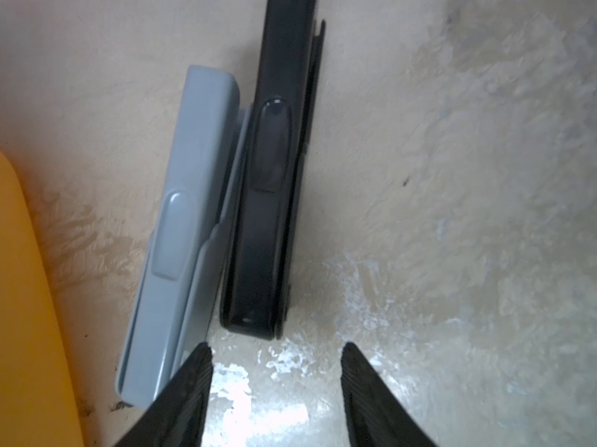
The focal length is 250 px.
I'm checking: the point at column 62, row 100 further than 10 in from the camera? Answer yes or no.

No.

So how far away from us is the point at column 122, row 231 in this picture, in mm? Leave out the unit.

134

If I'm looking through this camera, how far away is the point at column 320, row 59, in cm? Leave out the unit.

13.3

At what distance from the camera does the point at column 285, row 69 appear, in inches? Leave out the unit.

3.9

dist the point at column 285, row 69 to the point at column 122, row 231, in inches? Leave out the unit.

4.7

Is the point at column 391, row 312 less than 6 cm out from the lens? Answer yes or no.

No.

